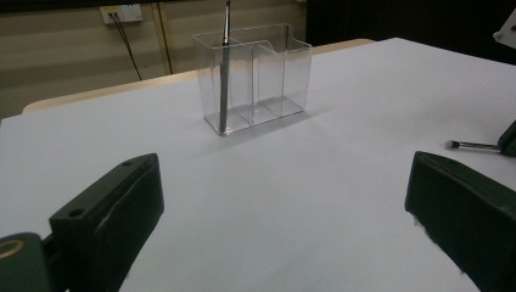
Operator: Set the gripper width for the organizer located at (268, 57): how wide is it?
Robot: About 12.9 cm
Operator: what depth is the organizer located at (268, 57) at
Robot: About 28.2 cm
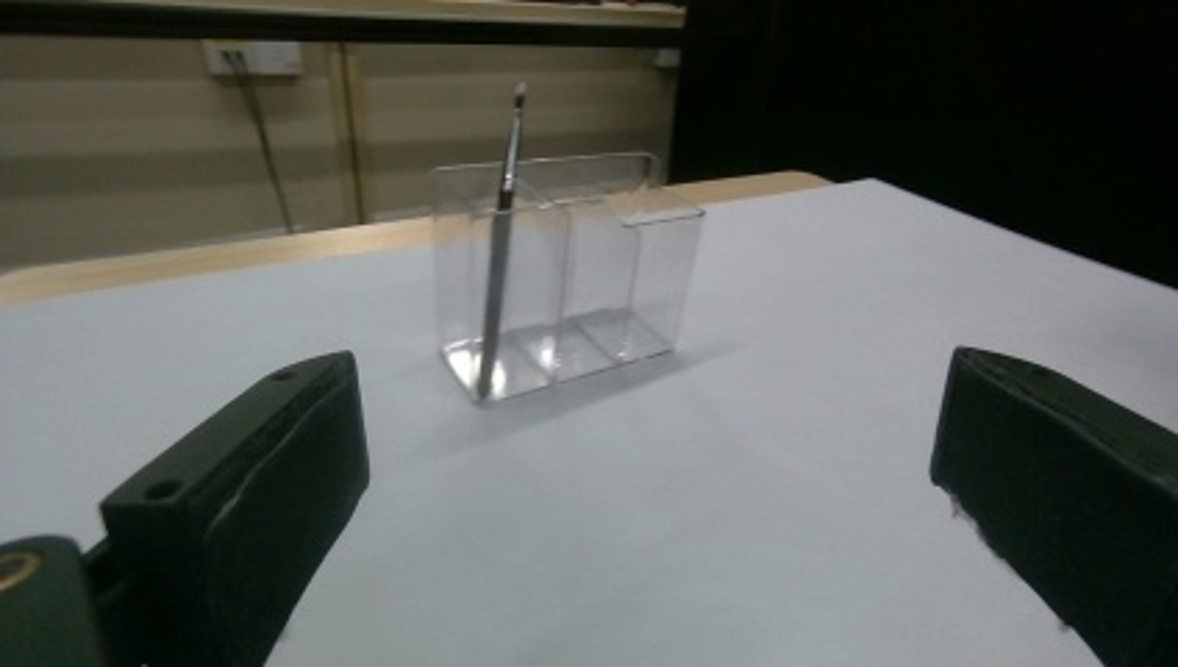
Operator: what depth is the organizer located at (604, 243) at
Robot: About 28.1 cm
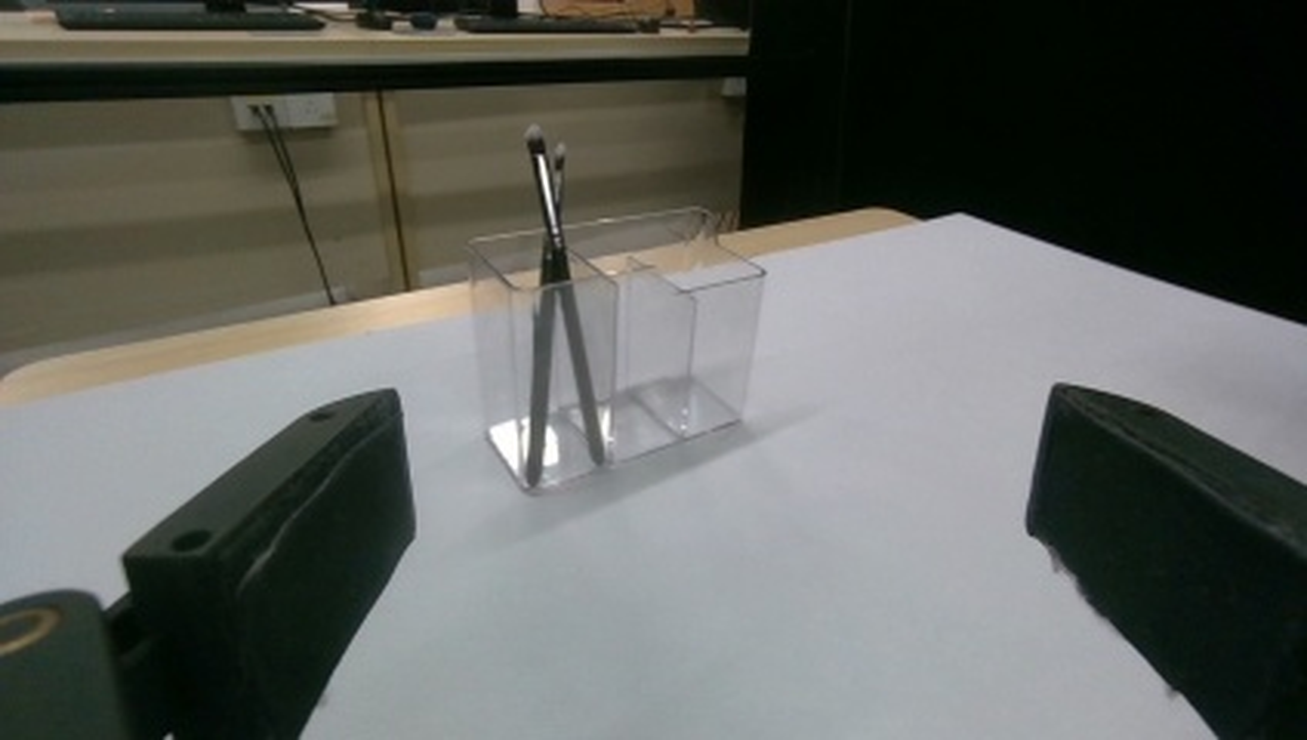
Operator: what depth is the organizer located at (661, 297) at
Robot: About 28.6 cm
